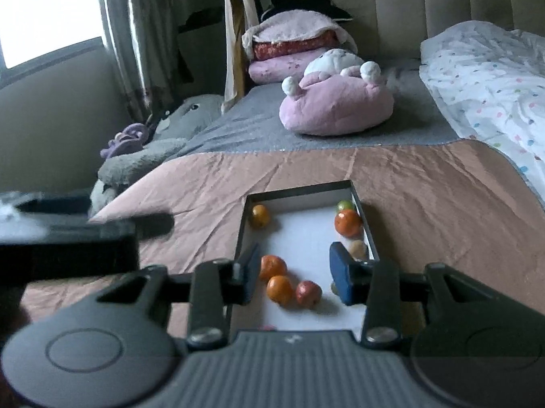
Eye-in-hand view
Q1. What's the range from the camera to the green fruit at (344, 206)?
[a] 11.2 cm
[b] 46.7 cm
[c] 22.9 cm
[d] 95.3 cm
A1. [b] 46.7 cm

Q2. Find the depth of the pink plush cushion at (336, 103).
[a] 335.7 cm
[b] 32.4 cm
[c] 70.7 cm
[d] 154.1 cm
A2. [c] 70.7 cm

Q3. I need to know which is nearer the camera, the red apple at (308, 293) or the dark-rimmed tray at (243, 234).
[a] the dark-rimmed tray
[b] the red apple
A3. [b] the red apple

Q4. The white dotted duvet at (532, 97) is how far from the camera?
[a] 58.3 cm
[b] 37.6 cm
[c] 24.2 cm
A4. [a] 58.3 cm

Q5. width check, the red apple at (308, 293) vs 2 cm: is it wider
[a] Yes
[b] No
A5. [a] Yes

